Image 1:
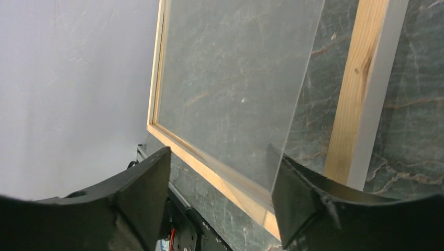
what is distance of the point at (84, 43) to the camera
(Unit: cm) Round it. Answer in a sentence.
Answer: In this image, the depth of the point at (84, 43) is roughly 53 cm.
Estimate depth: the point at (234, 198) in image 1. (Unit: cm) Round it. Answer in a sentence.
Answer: Seen from the camera, the point at (234, 198) in image 1 lies at a depth of 21 cm.
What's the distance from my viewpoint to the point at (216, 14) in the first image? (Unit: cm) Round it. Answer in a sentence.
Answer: The point at (216, 14) in the first image is at a depth of 30 cm.
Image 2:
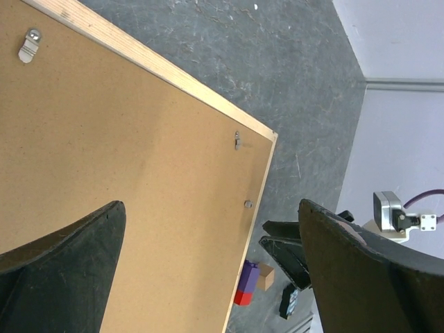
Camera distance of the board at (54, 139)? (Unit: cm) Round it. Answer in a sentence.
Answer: The depth of the board at (54, 139) is 21 cm.
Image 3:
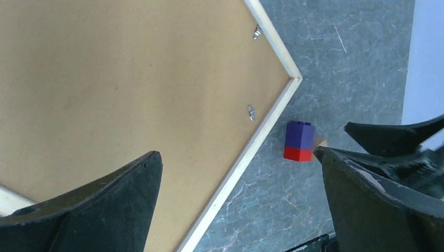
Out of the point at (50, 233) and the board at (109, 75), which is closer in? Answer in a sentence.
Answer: Between the board at (109, 75) and the point at (50, 233), the nearer to the camera turns out to be the point at (50, 233).
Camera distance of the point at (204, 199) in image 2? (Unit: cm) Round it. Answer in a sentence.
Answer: The depth at the point at (204, 199) in image 2 is 36 cm.
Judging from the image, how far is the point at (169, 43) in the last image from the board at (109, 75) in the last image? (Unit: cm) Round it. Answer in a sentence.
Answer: As the crow flies, the point at (169, 43) in the last image to the board at (109, 75) in the last image is 7 cm.
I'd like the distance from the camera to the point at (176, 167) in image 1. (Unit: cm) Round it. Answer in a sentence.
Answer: The distance between the camera and the point at (176, 167) in image 1 comes out to 39 cm.
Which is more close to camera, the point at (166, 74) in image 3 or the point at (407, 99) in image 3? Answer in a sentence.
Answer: Comparing how far the point at (166, 74) in image 3 and the point at (407, 99) in image 3 are from the camera, the nearer is the point at (166, 74) in image 3.
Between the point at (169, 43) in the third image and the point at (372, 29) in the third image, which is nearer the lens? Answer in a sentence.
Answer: Of the point at (372, 29) in the third image and the point at (169, 43) in the third image, the camera is closer to the point at (169, 43) in the third image.
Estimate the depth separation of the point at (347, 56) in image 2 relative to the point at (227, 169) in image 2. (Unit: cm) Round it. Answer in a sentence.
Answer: The point at (347, 56) in image 2 sits deeper in the scene than the point at (227, 169) in image 2, by 33 cm.
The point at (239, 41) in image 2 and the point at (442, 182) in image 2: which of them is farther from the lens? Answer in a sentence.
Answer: In terms of distance to the camera, between the point at (239, 41) in image 2 and the point at (442, 182) in image 2 the larger belongs to the point at (442, 182) in image 2.
